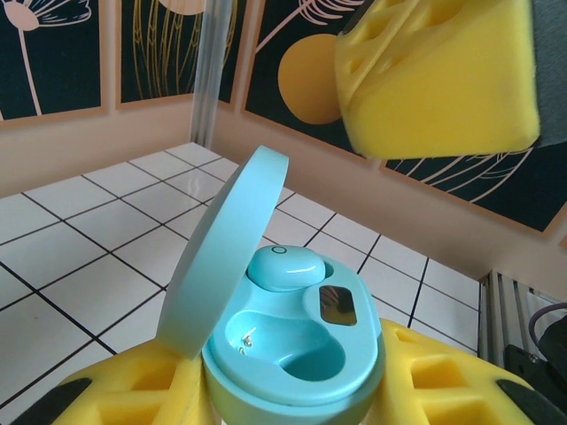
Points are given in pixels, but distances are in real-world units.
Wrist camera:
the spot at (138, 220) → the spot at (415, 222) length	54.2 centimetres
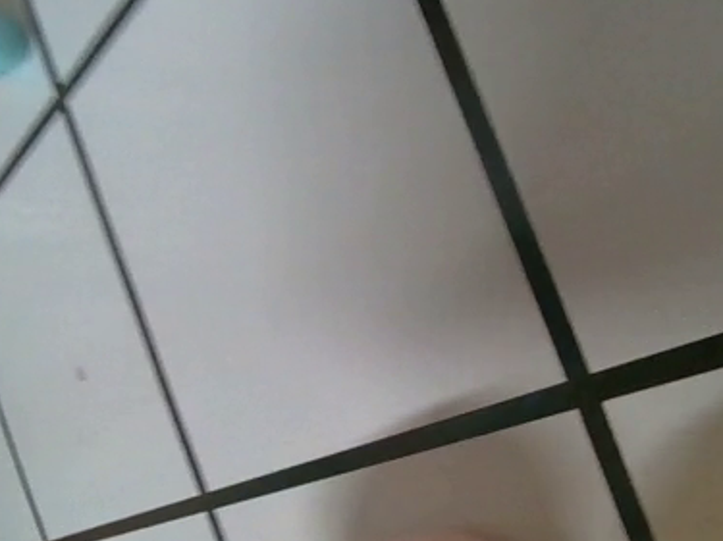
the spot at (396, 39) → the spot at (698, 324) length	5.9 centimetres
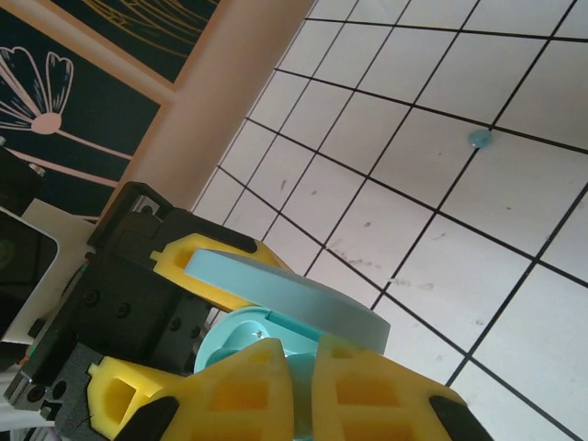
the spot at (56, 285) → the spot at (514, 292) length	32.9 centimetres
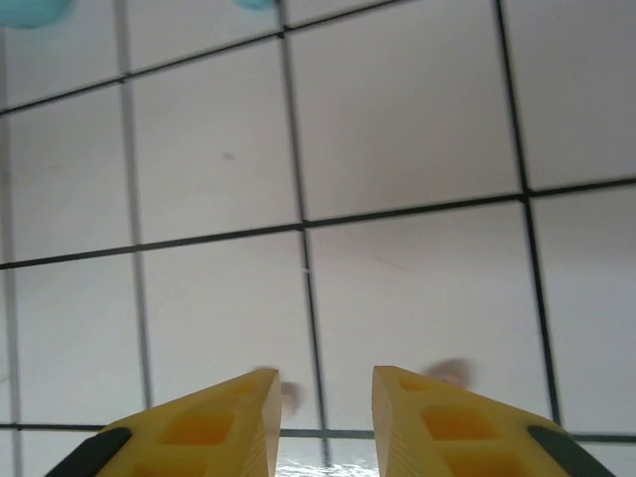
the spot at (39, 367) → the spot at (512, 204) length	27.9 centimetres
